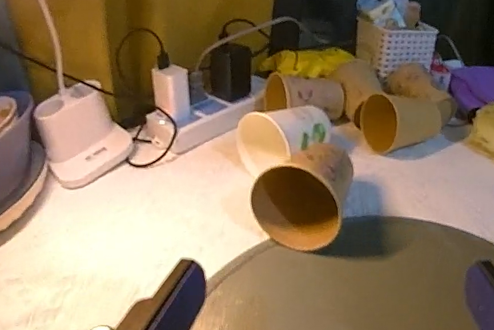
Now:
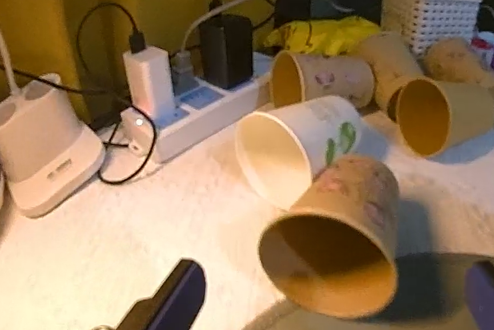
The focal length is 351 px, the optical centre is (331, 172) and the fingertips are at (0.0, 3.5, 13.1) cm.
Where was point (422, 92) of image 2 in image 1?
[379, 104]
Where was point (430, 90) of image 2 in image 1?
[384, 102]
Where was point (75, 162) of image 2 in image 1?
[109, 150]
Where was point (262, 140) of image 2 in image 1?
[257, 135]
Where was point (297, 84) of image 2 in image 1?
[284, 96]
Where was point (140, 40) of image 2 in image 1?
[165, 60]
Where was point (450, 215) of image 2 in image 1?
[396, 193]
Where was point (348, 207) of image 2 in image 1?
[312, 166]
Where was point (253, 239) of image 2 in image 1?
[247, 204]
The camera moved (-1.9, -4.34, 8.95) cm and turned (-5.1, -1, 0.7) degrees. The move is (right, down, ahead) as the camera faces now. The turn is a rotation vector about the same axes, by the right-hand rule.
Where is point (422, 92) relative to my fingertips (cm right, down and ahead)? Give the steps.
Match in image 1: (379, 104)
Lens distortion: small
With the camera's turn undone = (379, 104) rotated by (5.1, 1, -0.7) degrees = (385, 70)
Disparity in x = 385 - 422 = -37 px
Pixels from centre = 385 - 331 = 54 px
Depth = (focal length * move right - pixels from centre * move ahead) / disparity = (351 * (-1.9) - 54 * 8.95) / (-37) = (-666.9 - 483.3) / (-37) = -1150.2 / (-37) = 31.1 cm
Right of the camera ~ 8.5 cm
Down from the camera ~ -7.4 cm
From the fingertips = (right, down, depth) - fingertips = (8.5, -7.4, 31.1) - (0.0, 3.5, 13.1) = (8.5, -10.9, 18.0) cm
If I closed now, would that point be between the fingertips? no
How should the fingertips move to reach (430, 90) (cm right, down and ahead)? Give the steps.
Match in image 1: (384, 102)
Lens distortion: too large to triangulate
Estimated depth ~ 29.7 cm
Right of the camera ~ 8.8 cm
Down from the camera ~ -7.3 cm
From the fingertips = (right, down, depth) - fingertips = (8.8, -7.3, 29.7) - (0.0, 3.5, 13.1) = (8.8, -10.8, 16.6) cm
If I closed now, would that point be between the fingertips? no
